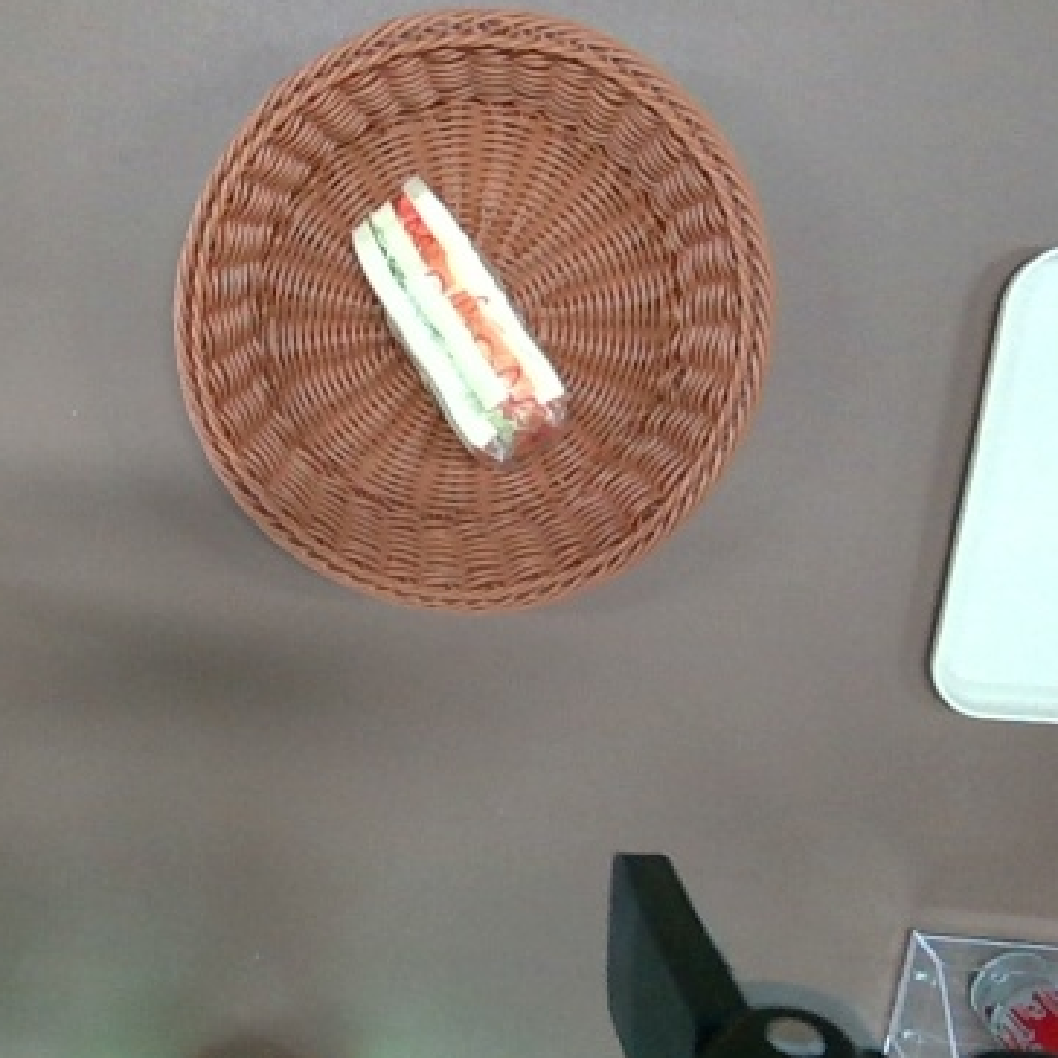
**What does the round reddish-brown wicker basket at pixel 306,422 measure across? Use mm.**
289 millimetres

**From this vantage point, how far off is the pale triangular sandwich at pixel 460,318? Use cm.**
51.4 centimetres

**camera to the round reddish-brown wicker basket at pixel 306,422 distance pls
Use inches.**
23.9 inches

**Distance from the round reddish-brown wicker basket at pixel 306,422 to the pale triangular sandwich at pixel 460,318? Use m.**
0.127 metres

